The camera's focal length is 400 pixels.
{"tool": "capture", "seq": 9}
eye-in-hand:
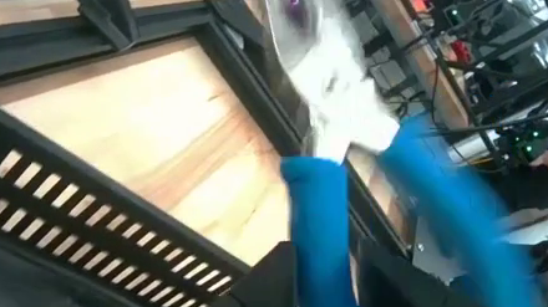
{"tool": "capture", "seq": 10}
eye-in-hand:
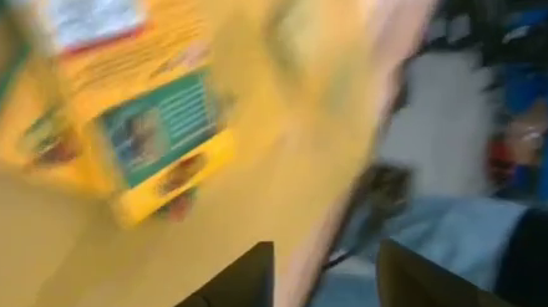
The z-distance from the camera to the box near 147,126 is 18.7 cm.
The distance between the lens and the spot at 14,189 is 15.4 cm.
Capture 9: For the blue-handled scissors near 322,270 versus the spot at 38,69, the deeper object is the spot at 38,69.
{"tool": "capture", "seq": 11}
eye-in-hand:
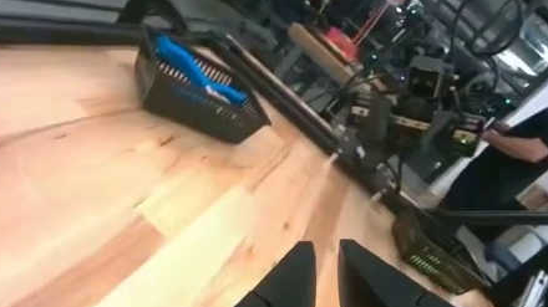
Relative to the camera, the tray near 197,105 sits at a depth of 45.1 cm.
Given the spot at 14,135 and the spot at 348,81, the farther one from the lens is the spot at 348,81.
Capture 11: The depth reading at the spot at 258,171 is 50.9 cm.
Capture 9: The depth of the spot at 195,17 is 33.1 cm.
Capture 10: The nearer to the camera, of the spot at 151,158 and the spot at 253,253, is the spot at 253,253.
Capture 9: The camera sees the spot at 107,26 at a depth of 24.1 cm.
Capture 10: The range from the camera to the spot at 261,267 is 8.5 cm.
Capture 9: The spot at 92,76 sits 24.1 cm from the camera.
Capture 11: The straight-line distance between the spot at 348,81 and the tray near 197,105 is 153.4 cm.
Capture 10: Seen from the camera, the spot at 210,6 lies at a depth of 21.8 cm.
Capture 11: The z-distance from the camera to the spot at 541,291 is 66.9 cm.
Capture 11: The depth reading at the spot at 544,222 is 67.0 cm.
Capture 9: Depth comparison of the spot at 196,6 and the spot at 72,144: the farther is the spot at 196,6.
